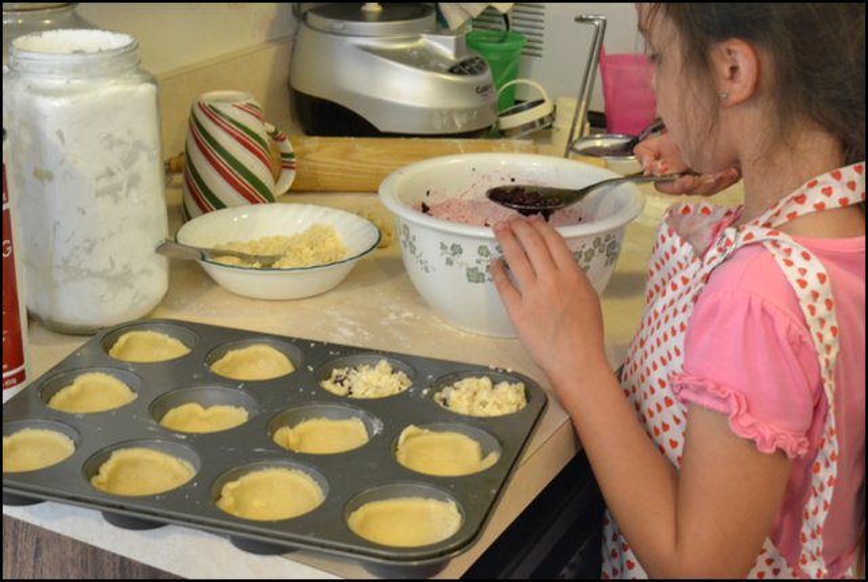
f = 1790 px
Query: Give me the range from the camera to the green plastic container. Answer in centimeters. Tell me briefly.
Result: 201 cm from the camera.
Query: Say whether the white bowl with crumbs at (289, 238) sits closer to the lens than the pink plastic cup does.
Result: Yes.
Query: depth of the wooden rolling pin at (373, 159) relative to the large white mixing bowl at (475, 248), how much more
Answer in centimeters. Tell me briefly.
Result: Approximately 30 cm.
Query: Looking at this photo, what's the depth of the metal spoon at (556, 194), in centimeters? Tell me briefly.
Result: Maybe 148 cm.
